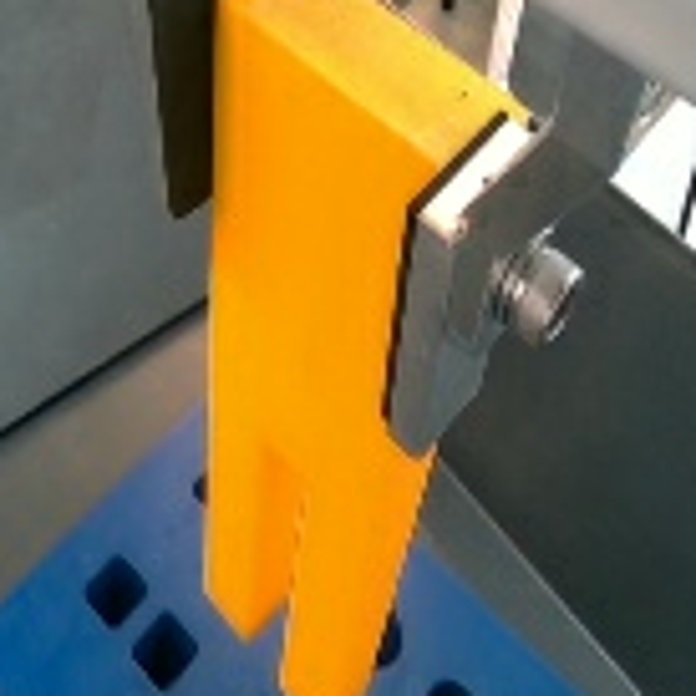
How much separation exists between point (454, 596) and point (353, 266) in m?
0.250

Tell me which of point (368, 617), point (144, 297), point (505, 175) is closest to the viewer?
point (505, 175)

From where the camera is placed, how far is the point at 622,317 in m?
0.383

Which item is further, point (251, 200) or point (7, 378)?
point (7, 378)

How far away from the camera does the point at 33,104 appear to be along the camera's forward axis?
1.508ft

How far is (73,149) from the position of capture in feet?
1.543

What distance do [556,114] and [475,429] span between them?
0.353 meters

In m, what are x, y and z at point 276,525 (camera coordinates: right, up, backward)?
(-0.020, -0.037, -0.215)

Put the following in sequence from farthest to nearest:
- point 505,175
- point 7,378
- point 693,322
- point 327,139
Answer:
point 7,378
point 693,322
point 327,139
point 505,175

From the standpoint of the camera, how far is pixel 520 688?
34.5 cm

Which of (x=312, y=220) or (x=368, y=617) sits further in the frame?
(x=368, y=617)

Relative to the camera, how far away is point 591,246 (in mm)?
388

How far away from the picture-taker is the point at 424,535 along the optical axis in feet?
1.445

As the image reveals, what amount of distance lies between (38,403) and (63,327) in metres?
0.037

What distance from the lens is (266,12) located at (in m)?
0.135

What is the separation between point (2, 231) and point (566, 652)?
356 millimetres

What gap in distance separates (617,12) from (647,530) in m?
0.350

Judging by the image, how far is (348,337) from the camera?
14.9 centimetres

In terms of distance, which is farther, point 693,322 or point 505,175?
point 693,322

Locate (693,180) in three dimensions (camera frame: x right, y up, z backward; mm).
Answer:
(168, 61, -409)

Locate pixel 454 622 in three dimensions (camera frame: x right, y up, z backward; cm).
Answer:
(4.8, -9.3, -35.8)

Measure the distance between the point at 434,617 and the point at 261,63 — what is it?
261mm

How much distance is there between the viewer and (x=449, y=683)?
34.4 centimetres
